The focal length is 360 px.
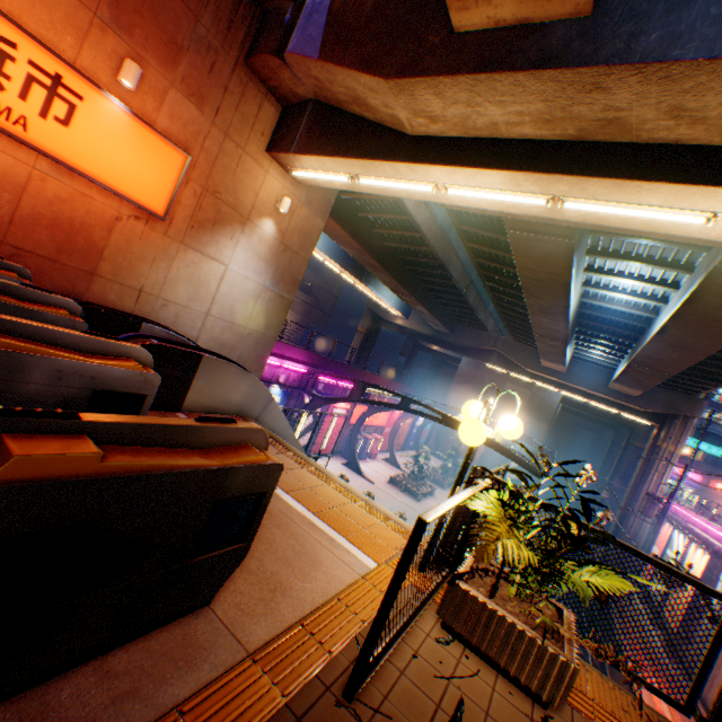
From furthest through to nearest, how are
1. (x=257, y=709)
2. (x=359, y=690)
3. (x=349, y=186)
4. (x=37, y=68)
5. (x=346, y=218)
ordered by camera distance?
(x=346, y=218), (x=349, y=186), (x=37, y=68), (x=359, y=690), (x=257, y=709)

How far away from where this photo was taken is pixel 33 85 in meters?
6.17

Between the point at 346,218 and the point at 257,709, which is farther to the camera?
the point at 346,218

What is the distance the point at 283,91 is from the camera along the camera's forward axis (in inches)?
378

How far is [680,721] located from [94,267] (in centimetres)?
2489

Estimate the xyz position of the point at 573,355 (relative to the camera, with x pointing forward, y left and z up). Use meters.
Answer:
(31.92, -18.80, 0.45)

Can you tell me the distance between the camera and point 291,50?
26.7 ft

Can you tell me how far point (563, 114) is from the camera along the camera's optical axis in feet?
19.1

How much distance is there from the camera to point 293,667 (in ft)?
7.47

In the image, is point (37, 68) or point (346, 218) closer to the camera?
point (37, 68)

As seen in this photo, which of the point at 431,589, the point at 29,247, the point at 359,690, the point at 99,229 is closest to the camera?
the point at 359,690

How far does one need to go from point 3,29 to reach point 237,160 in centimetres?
459

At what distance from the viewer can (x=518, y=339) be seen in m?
34.3

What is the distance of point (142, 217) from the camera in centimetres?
834

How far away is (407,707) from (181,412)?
493 centimetres

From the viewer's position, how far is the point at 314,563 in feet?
11.2

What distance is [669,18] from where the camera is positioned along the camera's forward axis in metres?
4.56

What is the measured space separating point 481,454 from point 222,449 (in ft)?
148

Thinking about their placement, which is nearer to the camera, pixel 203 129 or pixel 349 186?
pixel 203 129

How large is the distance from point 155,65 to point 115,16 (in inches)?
34.3

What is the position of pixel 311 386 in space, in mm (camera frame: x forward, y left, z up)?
(21109, 2870, -1484)

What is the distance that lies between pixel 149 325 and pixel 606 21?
8.60 metres

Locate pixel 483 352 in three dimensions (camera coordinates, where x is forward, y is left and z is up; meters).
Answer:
(37.78, -12.81, 0.89)
